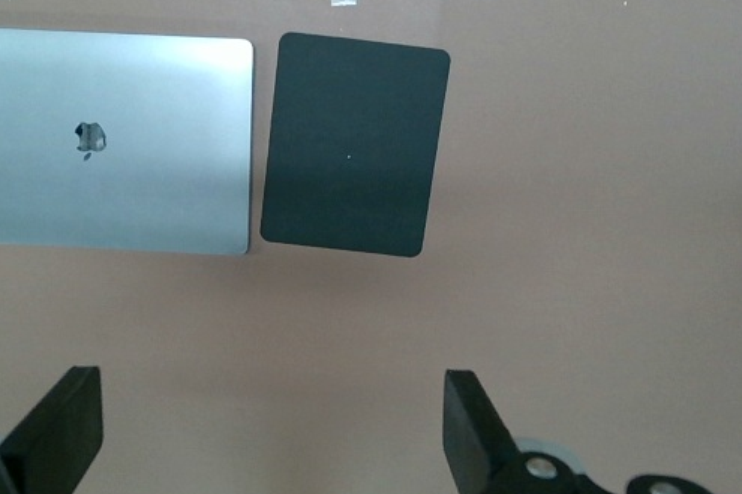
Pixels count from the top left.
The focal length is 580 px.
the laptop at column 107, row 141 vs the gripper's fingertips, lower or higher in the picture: higher
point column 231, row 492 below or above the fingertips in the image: below
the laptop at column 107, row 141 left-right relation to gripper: left
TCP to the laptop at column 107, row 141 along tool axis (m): 0.396
